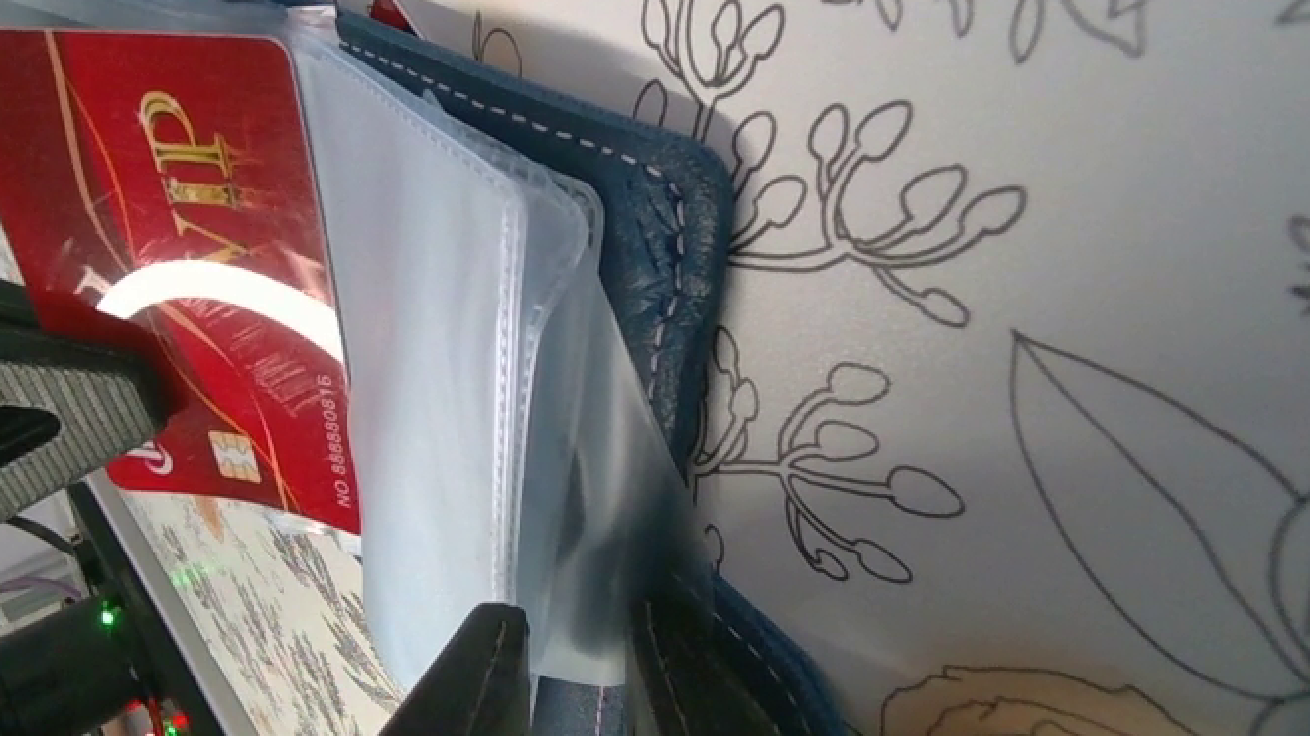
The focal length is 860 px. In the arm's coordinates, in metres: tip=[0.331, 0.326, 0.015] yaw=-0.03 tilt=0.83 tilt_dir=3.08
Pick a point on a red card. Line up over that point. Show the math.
Red card: pixel (133, 127)
Spot straight below the gripper: (591, 645)
Error right in the image ≈ -0.073 m
Error up in the image ≈ 0.051 m
Image right, in the arm's axes = (cos(yaw), sin(yaw)) = (cos(-0.03), sin(-0.03)) = (1.000, -0.030)
Image up, in the arm's axes = (-sin(yaw), cos(yaw)) = (0.030, 1.000)
Move = error right × image right + error up × image up = -0.073 × (1.000, -0.030) + 0.051 × (0.030, 1.000) = (-0.071, 0.053) m
New position = tip + move = (0.331, 0.326) + (-0.071, 0.053) = (0.260, 0.379) m
Length of the move = √((-0.071)² + 0.053²) = 0.089 m
Lined up before the move (within 0.02 m)? 0.089 ≥ 0.02, so no
